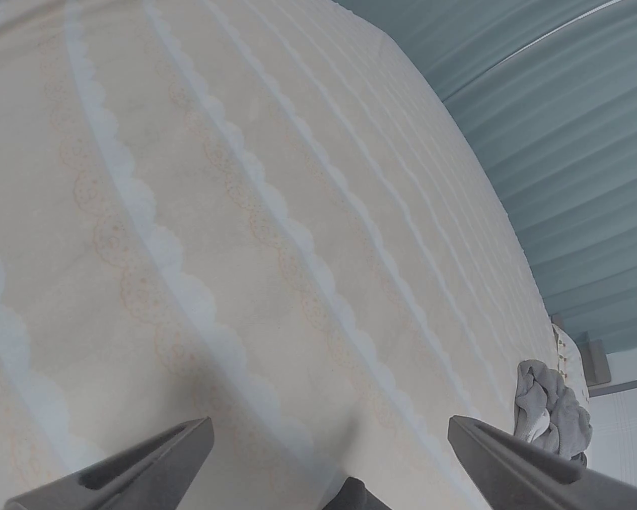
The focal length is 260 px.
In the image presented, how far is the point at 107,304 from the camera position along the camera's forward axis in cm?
9.1

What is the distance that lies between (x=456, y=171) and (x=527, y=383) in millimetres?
462

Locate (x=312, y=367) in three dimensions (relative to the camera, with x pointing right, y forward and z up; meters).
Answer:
(-0.004, 0.136, -0.062)

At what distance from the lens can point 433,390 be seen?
19.3 centimetres

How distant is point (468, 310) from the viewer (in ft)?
0.966

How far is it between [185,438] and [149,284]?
0.224 feet

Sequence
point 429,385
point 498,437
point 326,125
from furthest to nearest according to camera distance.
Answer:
point 326,125 > point 429,385 > point 498,437

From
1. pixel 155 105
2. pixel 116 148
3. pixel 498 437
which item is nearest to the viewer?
pixel 498 437

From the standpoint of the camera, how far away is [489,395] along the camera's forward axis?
0.259 metres

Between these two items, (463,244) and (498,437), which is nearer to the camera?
(498,437)

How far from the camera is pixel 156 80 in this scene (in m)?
0.149

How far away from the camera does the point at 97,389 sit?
7.5 cm

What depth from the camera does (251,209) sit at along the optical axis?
6.10 inches

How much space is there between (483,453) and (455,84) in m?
1.561

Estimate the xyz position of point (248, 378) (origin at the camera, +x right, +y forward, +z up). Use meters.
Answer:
(-0.034, 0.113, -0.058)

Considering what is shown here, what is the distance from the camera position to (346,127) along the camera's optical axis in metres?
0.275

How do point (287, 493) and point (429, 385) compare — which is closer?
point (287, 493)

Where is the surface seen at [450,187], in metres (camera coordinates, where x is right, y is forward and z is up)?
(0.235, 0.441, 0.127)

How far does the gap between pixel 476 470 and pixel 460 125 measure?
1.519m

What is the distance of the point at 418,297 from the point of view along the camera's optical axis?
0.229 meters

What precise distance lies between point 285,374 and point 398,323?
0.107 m

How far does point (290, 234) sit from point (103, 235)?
103 millimetres
